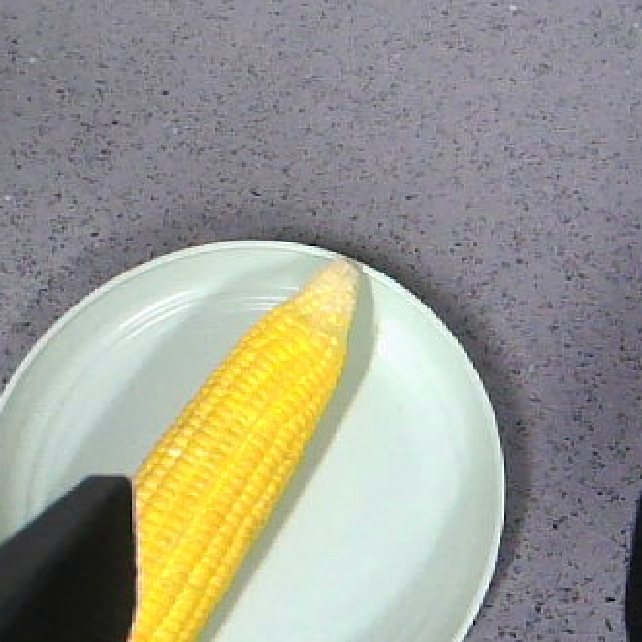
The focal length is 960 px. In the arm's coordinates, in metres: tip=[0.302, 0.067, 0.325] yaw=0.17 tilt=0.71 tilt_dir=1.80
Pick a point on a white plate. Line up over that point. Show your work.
White plate: pixel (357, 592)
Where the gripper would land: (403, 618)
Gap right in the image ≈ -0.017 m
Gap up in the image ≈ 0.009 m
Image right, in the arm's axes = (cos(yaw), sin(yaw)) = (cos(0.17), sin(0.17)) = (0.986, 0.169)
Image up, in the arm's axes = (-sin(yaw), cos(yaw)) = (-0.169, 0.986)
Move = gap right * image right + gap up * image up = -0.017 * (0.986, 0.169) + 0.009 * (-0.169, 0.986) = (-0.018, 0.006) m
Target = tip + move = (0.302, 0.067) + (-0.018, 0.006) = (0.284, 0.073) m
Distance to move = sqrt((-0.018)^2 + 0.006^2) = 0.019 m
Lined up already (within 0.02 m)? 0.019 < 0.02, so yes
